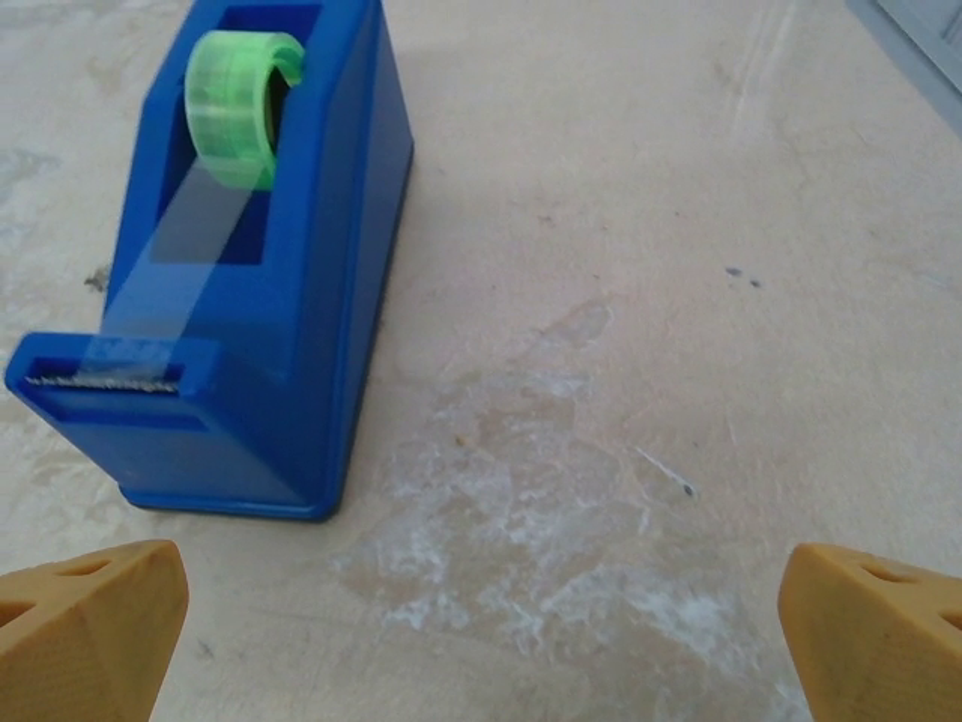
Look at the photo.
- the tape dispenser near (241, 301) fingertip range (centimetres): 8.8
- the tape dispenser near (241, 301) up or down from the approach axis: up
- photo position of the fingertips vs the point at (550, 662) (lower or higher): higher
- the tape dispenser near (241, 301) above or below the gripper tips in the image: above
